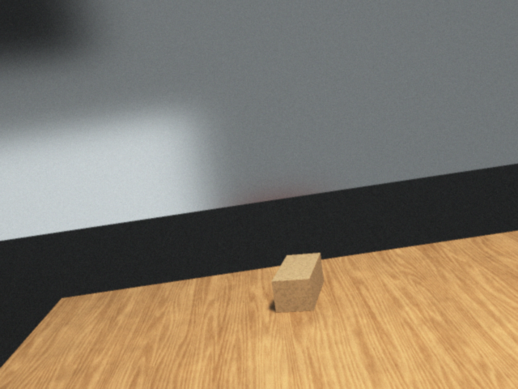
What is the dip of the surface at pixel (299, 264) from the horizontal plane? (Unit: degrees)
0 deg.

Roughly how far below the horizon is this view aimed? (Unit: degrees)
10 deg.

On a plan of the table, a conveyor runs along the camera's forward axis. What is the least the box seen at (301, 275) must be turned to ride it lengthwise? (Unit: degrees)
15 deg.

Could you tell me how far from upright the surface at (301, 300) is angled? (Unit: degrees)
0 deg.

